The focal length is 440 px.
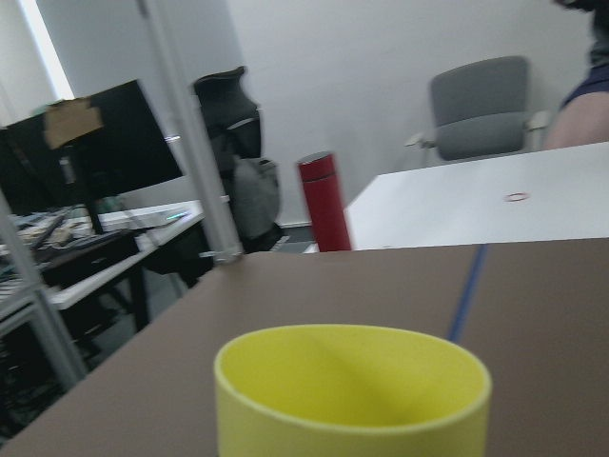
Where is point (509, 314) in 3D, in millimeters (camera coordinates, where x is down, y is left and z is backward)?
(79, -192, -413)

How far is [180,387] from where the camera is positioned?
44.0 cm

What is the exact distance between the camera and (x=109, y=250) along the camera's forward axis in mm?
1263

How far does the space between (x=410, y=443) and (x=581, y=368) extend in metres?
0.31

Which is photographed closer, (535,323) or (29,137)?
(535,323)

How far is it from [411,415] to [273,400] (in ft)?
0.15

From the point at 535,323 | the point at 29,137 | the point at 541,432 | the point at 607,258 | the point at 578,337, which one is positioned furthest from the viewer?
the point at 29,137

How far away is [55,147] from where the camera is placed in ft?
4.13

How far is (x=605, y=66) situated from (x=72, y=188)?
4.713 ft

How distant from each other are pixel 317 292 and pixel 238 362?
410 millimetres

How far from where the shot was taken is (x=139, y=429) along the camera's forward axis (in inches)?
15.70

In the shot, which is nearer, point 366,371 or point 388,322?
point 366,371

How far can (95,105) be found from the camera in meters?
1.24

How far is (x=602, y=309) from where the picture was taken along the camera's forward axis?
0.39 m

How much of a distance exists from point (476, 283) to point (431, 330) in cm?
9.5

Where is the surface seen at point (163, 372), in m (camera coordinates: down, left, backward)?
(0.152, 0.151, -0.471)

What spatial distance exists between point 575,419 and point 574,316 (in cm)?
12.3

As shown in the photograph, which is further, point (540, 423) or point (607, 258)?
point (607, 258)

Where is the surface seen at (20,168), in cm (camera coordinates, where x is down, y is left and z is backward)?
(-18.7, 85.2, -132.1)

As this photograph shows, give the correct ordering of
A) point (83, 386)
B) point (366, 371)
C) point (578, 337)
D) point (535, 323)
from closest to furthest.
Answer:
point (366, 371) < point (578, 337) < point (535, 323) < point (83, 386)

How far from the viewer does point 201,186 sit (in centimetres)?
70.7

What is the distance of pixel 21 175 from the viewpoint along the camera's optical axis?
4.386ft

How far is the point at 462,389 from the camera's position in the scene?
0.13 metres
